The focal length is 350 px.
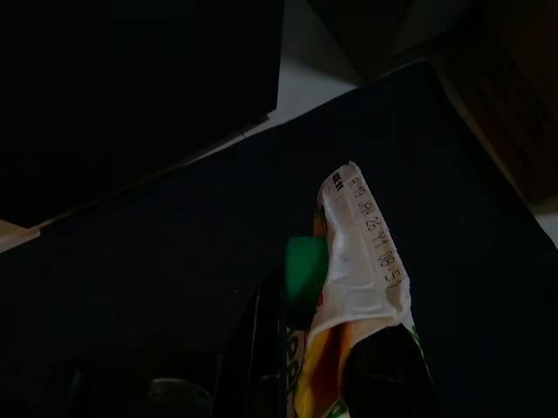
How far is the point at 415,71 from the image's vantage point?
833 mm

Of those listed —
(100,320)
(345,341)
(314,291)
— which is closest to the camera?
(345,341)

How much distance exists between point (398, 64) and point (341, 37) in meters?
0.144

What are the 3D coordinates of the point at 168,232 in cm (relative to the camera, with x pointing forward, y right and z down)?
(69.4, -21.6, 5.5)

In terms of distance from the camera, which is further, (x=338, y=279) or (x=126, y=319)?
(x=126, y=319)

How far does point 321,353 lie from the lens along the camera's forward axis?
7.5 cm

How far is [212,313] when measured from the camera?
652 millimetres

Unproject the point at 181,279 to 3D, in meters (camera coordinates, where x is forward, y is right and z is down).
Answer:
(0.669, -0.183, 0.144)

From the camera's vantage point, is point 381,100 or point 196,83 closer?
point 196,83

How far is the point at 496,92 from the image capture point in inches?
27.49

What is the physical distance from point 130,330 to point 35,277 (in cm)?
20.6

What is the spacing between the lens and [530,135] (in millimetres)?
648

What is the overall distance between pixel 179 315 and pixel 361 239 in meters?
0.629

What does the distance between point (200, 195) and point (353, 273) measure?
66.5 centimetres

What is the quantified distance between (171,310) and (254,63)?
1.495ft

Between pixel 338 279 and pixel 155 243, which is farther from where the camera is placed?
pixel 155 243

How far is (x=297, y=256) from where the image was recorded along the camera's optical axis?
3.91 inches

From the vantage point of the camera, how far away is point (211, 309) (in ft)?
2.148

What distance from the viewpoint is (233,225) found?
0.704m

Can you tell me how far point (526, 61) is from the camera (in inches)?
23.37

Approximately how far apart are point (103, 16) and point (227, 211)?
0.419 m

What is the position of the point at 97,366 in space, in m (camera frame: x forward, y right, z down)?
(0.618, -0.318, 0.285)

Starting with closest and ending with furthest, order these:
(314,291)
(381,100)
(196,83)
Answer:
(314,291) < (196,83) < (381,100)
